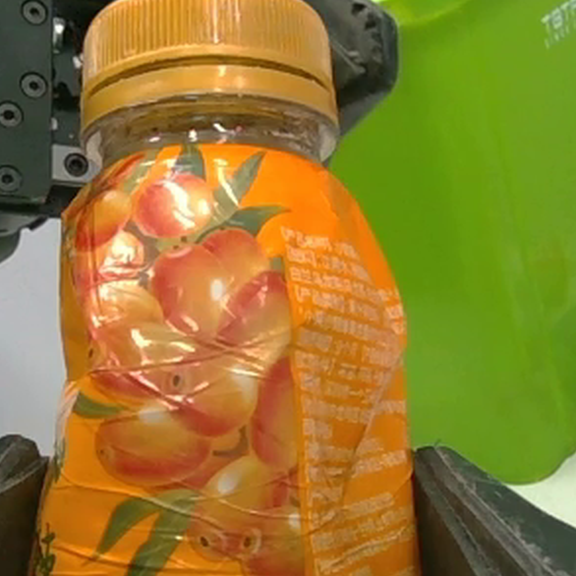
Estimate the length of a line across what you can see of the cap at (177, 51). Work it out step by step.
Physical span ≈ 3.6 cm
Edges: (83, 54), (329, 48)
Span in the image = √((329 − 83)² + (54 − 48)²) = 246 px
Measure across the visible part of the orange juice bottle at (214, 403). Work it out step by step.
Physical span ≈ 4.5 cm
Edges: (61, 403), (403, 403)
Span in the image = 403 − 61 = 342 px
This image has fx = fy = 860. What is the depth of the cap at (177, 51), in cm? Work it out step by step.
Depth = focal length × physical span / span in the image = 860 × 3.6 / 246 = 12.6 cm
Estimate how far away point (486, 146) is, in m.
0.548
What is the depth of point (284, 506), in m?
0.099
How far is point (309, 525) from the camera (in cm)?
10.0
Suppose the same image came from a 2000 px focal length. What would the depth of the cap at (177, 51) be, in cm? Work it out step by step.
Depth = focal length × physical span / span in the image = 2000 × 3.6 / 246 = 29.3 cm
